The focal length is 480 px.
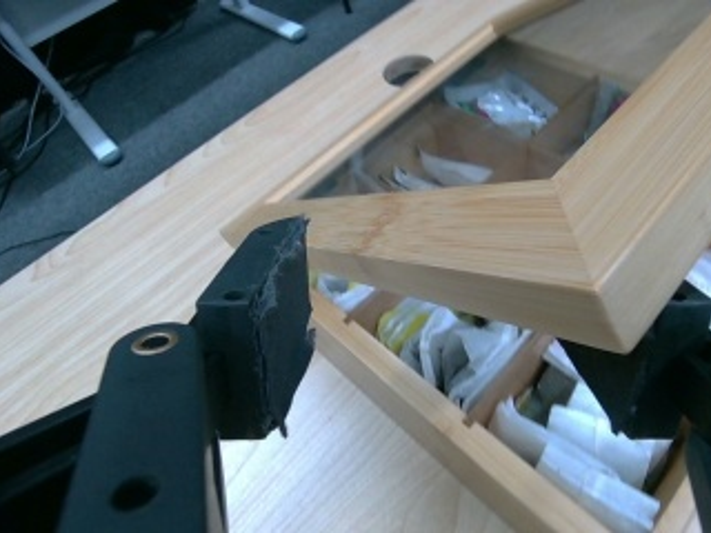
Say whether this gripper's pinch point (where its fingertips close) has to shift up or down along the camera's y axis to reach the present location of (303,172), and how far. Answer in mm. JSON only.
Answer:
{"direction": "up", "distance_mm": 59}

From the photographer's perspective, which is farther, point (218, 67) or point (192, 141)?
point (218, 67)

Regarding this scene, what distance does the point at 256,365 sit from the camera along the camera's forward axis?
0.081 metres

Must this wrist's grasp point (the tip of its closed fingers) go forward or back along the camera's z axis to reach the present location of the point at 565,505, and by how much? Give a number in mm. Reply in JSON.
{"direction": "forward", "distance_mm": 46}

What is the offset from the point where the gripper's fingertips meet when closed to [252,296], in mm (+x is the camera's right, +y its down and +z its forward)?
(-37, -2, -32)

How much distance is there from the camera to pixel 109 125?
1.729m

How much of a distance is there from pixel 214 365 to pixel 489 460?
0.129m

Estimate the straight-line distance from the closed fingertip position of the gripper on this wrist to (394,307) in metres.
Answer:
0.127

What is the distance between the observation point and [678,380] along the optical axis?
7.2cm

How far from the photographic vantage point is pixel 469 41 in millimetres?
312

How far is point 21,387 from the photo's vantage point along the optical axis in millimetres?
333

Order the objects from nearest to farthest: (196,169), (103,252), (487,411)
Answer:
(487,411)
(103,252)
(196,169)

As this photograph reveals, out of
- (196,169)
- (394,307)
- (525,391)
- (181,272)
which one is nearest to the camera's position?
(525,391)

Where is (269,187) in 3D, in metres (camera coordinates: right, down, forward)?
(-0.067, -0.063, 0.393)

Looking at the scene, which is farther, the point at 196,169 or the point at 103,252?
the point at 196,169

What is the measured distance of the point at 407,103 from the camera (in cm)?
29.5

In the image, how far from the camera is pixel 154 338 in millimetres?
75

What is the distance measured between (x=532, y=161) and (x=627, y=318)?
20.9cm

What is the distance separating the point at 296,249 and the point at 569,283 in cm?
5.3

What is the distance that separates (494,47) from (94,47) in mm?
2048

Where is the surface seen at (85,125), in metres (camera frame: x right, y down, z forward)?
(-0.906, -0.477, 1.695)

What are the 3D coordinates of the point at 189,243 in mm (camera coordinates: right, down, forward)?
(-124, -18, 376)

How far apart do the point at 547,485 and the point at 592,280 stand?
0.415 ft

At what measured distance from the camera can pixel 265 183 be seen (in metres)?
0.397

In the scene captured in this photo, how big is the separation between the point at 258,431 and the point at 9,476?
3.4 cm

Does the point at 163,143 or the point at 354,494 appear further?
the point at 163,143

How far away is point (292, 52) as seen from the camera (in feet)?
5.745
